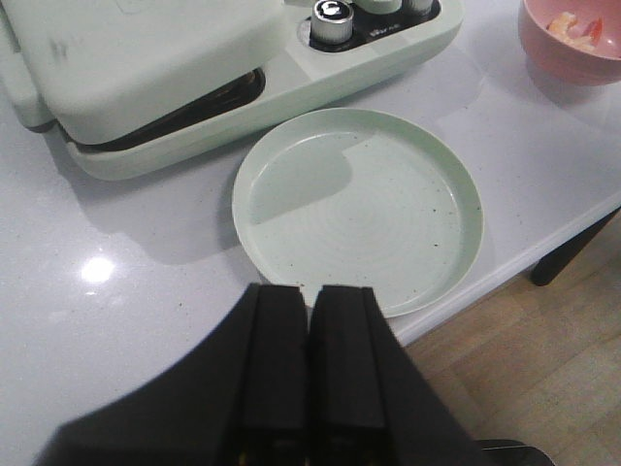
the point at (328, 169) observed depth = 38.4cm
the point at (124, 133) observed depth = 30.2cm
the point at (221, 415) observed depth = 6.9cm
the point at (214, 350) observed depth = 8.4cm
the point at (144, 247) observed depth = 34.3cm
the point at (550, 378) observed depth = 108.2cm
